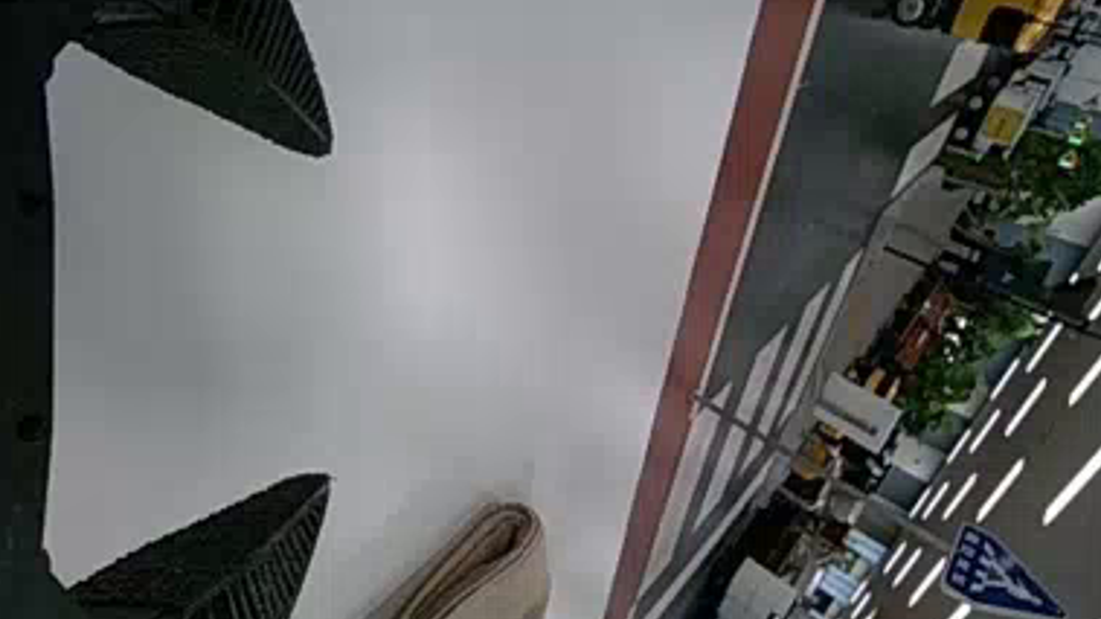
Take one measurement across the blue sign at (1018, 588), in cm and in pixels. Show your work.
Actual size ≈ 56.0 cm
Edges: (952, 555), (1063, 611)
Size in the image = √((1063 − 952)² + (611 − 555)²) = 124 px
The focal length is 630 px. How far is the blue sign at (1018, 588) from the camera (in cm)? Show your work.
Distance from the camera = focal length × actual size / size in the image = 630 × 56.0 / 124 = 284.5 cm
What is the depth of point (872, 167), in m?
4.678
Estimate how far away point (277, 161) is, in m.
0.229
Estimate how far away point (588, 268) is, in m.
0.448
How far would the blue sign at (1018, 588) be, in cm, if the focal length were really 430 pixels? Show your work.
Distance from the camera = focal length × actual size / size in the image = 430 × 56.0 / 124 = 194.2 cm
